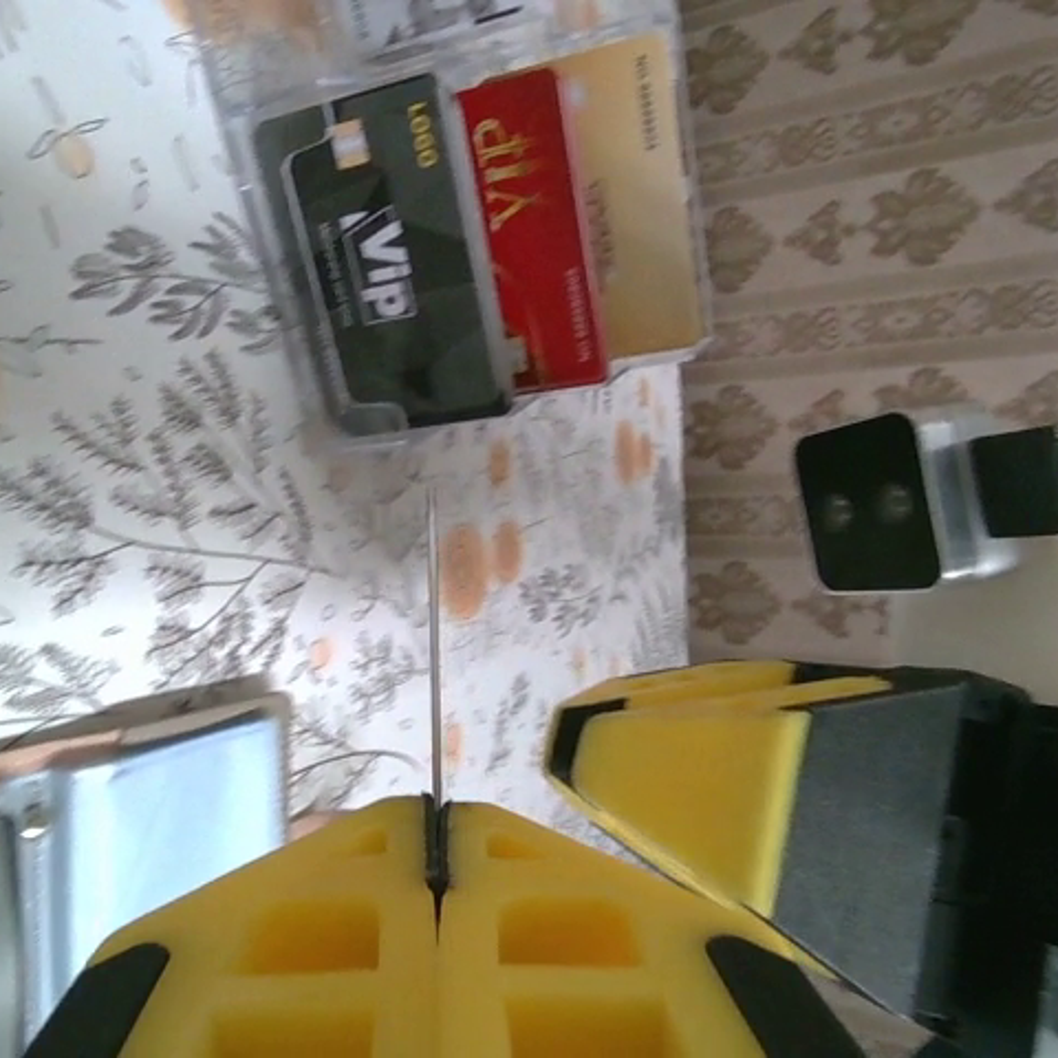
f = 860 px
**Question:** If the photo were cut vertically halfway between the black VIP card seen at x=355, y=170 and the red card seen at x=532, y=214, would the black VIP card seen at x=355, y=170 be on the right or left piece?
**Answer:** Left

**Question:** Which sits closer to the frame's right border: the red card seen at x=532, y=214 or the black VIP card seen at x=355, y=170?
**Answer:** The red card

